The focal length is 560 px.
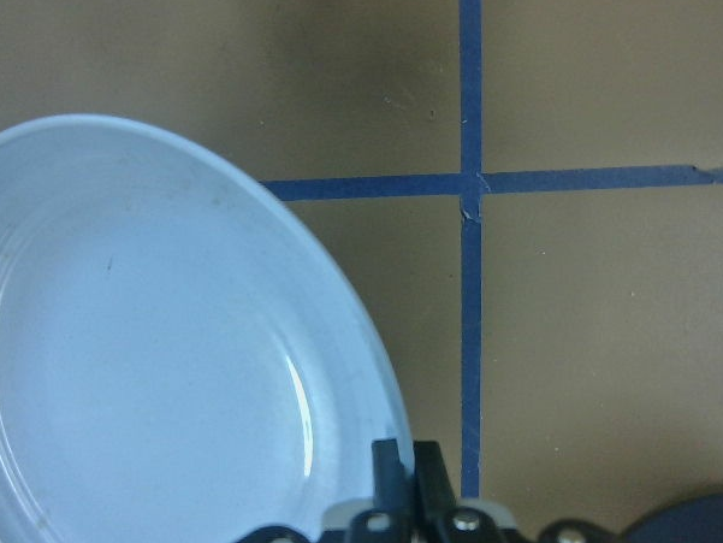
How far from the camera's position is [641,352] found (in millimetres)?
280

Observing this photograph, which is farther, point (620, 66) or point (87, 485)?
point (620, 66)

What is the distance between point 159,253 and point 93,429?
72 mm

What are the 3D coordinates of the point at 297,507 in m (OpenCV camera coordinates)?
(-0.021, 0.078, 0.185)

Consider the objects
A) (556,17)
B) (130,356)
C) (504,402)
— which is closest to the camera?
(130,356)

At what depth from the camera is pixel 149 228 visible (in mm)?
175

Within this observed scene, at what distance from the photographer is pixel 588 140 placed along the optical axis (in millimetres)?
260

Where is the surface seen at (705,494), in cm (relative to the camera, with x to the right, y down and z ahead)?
(18.5, 12.0, 29.5)

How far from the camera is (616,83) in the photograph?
0.254 metres

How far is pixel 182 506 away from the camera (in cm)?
19.6

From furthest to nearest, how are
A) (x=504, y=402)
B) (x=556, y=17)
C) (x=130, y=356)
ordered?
(x=504, y=402)
(x=556, y=17)
(x=130, y=356)

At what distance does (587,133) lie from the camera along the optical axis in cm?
25.9

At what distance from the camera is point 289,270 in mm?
171

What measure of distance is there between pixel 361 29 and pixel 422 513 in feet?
0.683

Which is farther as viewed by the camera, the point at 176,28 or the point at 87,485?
the point at 176,28

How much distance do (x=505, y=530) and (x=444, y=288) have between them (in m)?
0.165

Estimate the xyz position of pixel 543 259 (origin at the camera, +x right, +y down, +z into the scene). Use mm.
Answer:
(89, -6, 272)

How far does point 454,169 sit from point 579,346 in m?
0.110

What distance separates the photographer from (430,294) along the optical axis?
0.277 metres

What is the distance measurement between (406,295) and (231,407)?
0.384 ft

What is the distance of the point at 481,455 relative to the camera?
0.294m

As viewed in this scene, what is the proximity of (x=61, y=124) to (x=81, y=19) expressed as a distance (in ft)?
0.441
